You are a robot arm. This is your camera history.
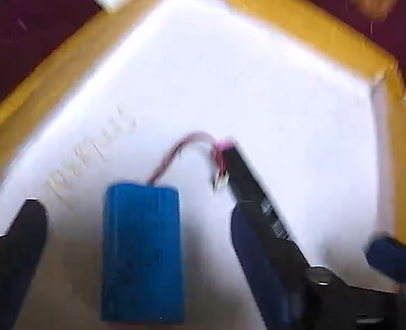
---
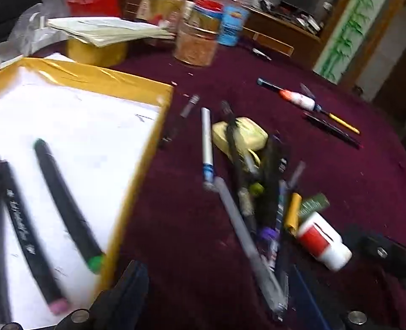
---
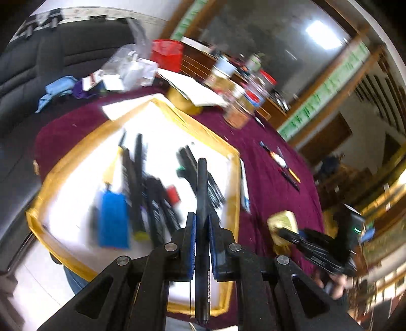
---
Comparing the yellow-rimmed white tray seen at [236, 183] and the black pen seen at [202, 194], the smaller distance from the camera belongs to the black pen.
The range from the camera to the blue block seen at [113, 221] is 0.143 m.
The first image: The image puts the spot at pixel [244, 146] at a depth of 0.220 m.
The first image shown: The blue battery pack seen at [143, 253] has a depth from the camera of 0.144 m.
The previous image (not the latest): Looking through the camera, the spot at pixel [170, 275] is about 0.182 m away.
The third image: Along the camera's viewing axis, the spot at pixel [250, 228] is 0.286 m out.
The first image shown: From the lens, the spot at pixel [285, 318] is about 0.079 m away.
